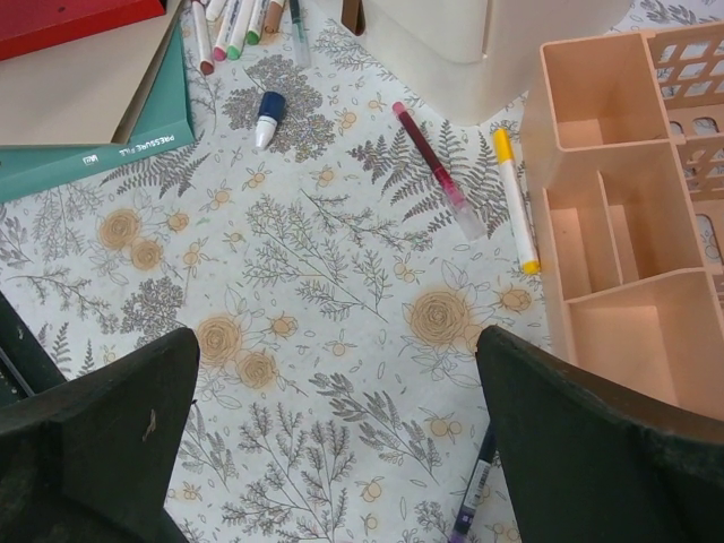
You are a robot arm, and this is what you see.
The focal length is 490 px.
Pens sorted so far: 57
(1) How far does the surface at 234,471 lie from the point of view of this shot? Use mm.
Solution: 342
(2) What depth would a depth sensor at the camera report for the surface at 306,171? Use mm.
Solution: 422
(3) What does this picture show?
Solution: A gripper's dark fingers reach over a floral-patterned surface with scattered markers, a stack with a teal folder, a cream container and a peach plastic organizer.
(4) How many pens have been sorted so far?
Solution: 57 pens
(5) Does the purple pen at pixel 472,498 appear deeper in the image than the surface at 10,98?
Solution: no
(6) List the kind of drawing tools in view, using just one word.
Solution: Markers
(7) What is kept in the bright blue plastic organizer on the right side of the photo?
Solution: Nothing; it's peach, not blue.
